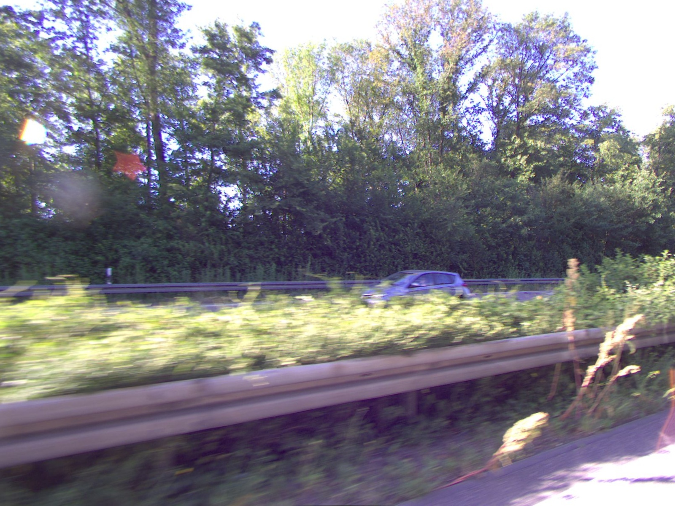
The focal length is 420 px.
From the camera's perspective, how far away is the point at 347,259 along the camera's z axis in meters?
22.6

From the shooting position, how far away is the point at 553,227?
32.0 m

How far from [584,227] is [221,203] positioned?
28.3 metres

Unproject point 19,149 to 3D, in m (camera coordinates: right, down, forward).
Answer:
(-12.01, -3.74, 15.97)

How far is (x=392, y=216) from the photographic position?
24.9m

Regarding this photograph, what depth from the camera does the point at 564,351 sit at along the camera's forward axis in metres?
4.28

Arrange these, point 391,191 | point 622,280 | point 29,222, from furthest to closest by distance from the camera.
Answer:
point 391,191, point 29,222, point 622,280

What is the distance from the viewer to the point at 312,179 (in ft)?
66.3

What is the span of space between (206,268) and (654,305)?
1516 centimetres

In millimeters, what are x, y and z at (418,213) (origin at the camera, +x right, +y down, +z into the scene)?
(4916, -2298, 25223)

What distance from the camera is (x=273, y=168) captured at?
819 inches

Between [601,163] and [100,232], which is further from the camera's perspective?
[601,163]

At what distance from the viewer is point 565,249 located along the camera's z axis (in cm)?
3216

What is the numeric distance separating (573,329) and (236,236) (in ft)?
56.2

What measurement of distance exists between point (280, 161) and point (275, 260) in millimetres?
4623

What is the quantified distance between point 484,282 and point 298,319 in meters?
12.9

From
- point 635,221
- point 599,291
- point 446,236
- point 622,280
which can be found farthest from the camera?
point 635,221

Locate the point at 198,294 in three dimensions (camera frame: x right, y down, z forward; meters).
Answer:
(-5.46, 1.55, 16.44)

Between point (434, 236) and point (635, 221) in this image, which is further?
point (635, 221)

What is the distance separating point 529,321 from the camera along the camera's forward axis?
169 inches

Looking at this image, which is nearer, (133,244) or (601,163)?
(133,244)

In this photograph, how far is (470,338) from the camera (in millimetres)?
3582

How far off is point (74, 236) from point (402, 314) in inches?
664
